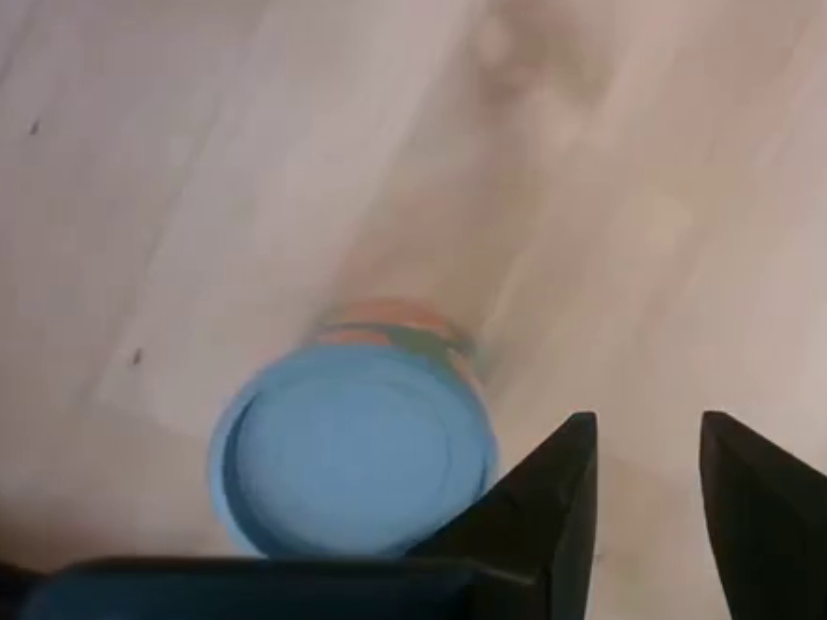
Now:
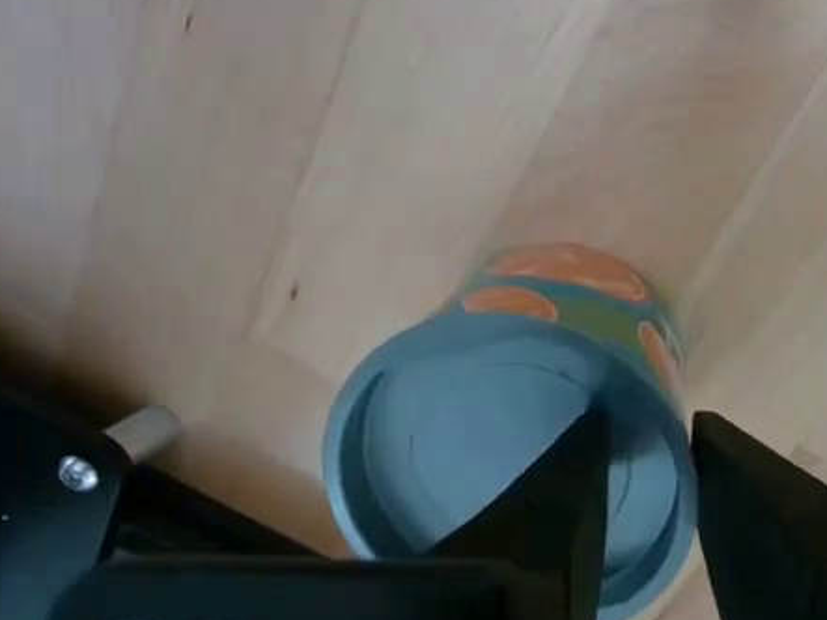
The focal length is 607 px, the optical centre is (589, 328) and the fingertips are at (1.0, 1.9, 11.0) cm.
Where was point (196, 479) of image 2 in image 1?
[13, 551]
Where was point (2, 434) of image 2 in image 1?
out of view
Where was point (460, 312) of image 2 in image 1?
[318, 345]
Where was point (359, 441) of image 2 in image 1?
[234, 456]
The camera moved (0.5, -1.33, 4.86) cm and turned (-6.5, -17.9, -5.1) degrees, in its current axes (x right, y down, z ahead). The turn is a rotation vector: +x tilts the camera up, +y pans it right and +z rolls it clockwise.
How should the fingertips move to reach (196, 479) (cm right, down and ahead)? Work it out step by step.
Same point in image 1: (13, 551)
Lens distortion: small
With the camera's turn undone = (13, 551) rotated by (6.5, 17.9, 5.1) degrees = (297, 407)
Disparity in x = 297 - 196 = 101 px
Pixels from centre = 297 - 589 = -292 px
Depth = (focal length · move right - pixels from centre · move ahead) / disparity = (607 · 0.5 - (-292) · 4.86) / 101 = (303.5 - (-1419.12)) / 101 = 1722.62 / 101 = 17.1 cm
Right of the camera ≈ -11.3 cm
Down from the camera ≈ 4.3 cm
From the fingertips = (right, down, depth) - fingertips = (-11.3, 4.3, 17.1) - (1.0, 1.9, 11.0) = (-12.3, 2.4, 6.1) cm
Is that point where the fingertips would close? no
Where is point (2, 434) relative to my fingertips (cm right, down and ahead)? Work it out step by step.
Same point in image 1: out of view, so can't triangulate
Estimated depth ≈ 14.2 cm
Right of the camera ≈ -13.9 cm
Down from the camera ≈ 2.5 cm
From the fingertips = (right, down, depth) - fingertips = (-13.9, 2.5, 14.2) - (1.0, 1.9, 11.0) = (-14.9, 0.6, 3.2) cm
Is that point where the fingertips would close? no
